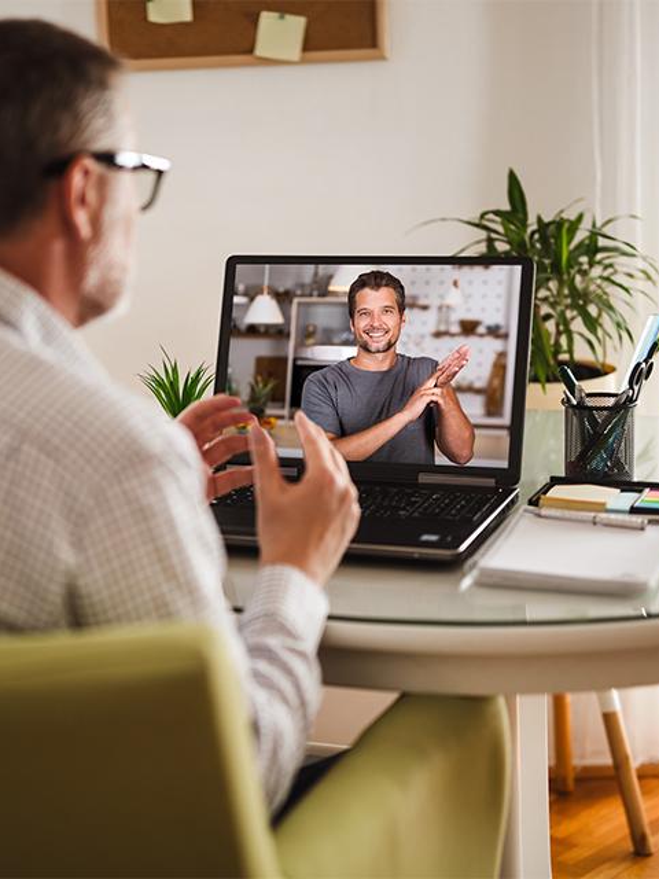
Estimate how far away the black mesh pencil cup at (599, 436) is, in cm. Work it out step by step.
Opposite edges: (598, 392), (598, 480)
Real span across the view: about 11.0 cm
Apparent span = 480 - 392 = 88 px
Focal length: about 1310 px
Distance from the camera = focal length * real span / apparent span = 1310 * 11.0 / 88 = 163.8 cm
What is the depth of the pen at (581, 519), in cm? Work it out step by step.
Opposite edges: (525, 509), (648, 525)
Real span across the view: about 13.3 cm
Apparent span = sqrt((648 - 525)^2 + (525 - 509)^2) = 124 px
Distance from the camera = focal length * real span / apparent span = 1310 * 13.3 / 124 = 140.5 cm
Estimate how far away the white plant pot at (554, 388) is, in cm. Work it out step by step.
Opposite edges: (525, 400), (618, 372)
Real span across the view: about 18.0 cm
Apparent span = sqrt((618 - 525)^2 + (400 - 372)^2) = 97 px
Distance from the camera = focal length * real span / apparent span = 1310 * 18.0 / 97 = 243.1 cm
